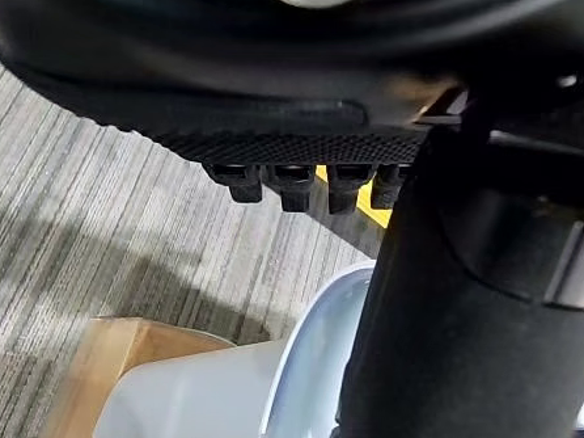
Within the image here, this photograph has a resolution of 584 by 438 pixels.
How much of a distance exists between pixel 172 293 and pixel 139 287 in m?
0.045

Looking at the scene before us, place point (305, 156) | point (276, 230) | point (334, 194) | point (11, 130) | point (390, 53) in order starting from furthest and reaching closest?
1. point (276, 230)
2. point (11, 130)
3. point (334, 194)
4. point (305, 156)
5. point (390, 53)

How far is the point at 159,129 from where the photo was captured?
70mm

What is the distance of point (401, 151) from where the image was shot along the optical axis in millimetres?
84

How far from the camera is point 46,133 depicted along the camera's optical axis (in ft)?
1.792

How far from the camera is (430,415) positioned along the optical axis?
0.205 feet

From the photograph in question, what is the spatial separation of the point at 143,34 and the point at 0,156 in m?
0.577

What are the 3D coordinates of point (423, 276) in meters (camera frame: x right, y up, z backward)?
(0.020, -0.009, -0.059)

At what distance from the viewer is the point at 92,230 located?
55.1 centimetres

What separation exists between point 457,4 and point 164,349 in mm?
458

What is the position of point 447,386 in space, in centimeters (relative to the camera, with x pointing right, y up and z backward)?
(2.4, -2.6, -6.0)

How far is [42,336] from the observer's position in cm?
50.5

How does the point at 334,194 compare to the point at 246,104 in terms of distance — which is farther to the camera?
the point at 334,194

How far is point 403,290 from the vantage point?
0.062 metres

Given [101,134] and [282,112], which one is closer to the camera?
[282,112]

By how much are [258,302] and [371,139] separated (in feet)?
2.039

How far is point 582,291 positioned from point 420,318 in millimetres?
22

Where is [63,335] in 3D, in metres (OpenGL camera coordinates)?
(-0.281, -0.145, -0.515)

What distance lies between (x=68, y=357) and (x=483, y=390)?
56.6cm

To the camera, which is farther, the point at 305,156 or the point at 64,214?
the point at 64,214

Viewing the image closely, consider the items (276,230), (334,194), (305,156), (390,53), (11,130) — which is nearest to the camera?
(390,53)

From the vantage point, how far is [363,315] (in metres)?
0.073

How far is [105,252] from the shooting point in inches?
21.83
